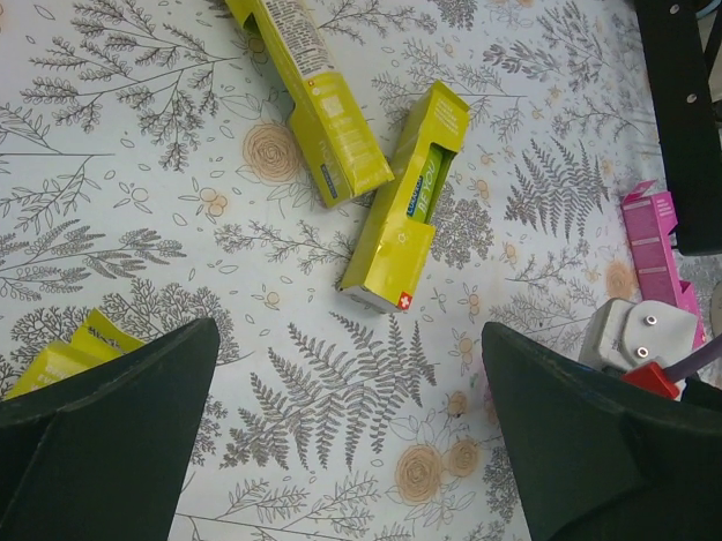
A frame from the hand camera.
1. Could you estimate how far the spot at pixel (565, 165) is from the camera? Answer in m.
~0.435 meters
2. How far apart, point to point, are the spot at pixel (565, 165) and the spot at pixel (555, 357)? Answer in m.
~0.379 meters
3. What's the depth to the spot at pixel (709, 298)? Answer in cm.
~54.2 centimeters
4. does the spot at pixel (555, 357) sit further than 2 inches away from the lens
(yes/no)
yes
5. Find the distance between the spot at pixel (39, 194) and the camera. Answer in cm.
~22.2 centimeters
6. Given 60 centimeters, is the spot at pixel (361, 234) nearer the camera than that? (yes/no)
yes
